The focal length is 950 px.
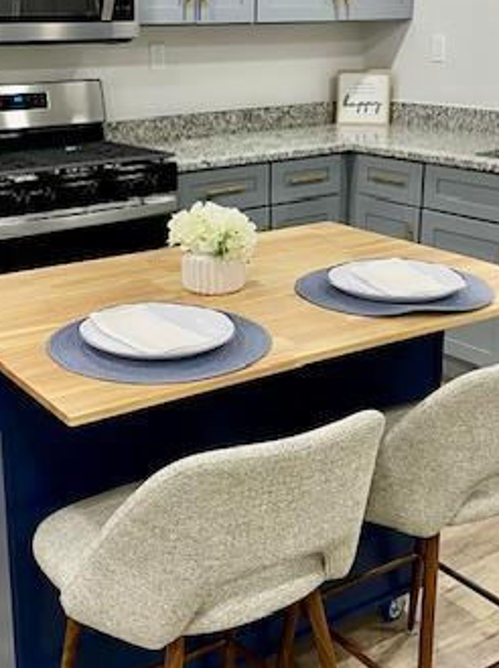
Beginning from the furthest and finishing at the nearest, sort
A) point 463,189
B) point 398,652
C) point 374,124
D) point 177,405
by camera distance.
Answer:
point 374,124 > point 463,189 > point 398,652 > point 177,405

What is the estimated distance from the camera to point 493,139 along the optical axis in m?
4.16

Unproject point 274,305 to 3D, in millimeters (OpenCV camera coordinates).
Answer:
(50, -57, 1876)

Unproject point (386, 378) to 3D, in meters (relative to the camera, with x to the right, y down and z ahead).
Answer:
(0.31, 0.10, 2.19)

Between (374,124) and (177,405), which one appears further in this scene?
(374,124)

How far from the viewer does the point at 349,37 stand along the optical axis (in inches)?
186

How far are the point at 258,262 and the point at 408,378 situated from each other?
17.6 inches

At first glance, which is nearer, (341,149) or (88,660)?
(88,660)

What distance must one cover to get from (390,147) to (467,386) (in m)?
2.55

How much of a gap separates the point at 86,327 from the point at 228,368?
0.96ft

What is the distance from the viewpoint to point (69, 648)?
5.50 ft

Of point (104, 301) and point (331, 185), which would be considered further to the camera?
point (331, 185)

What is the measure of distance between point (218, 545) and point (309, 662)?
1044mm

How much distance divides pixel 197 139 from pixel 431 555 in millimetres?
2818

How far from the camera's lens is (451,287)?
1.91 metres

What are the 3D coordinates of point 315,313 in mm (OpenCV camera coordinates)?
(126, -40, 1830)

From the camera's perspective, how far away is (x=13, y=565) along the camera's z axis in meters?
1.74

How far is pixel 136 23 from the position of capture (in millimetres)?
3553

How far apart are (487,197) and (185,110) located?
4.71 ft

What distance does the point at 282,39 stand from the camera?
4.48 m

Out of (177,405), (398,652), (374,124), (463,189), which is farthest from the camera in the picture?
(374,124)

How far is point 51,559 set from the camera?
1.59m

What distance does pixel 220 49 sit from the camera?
428cm
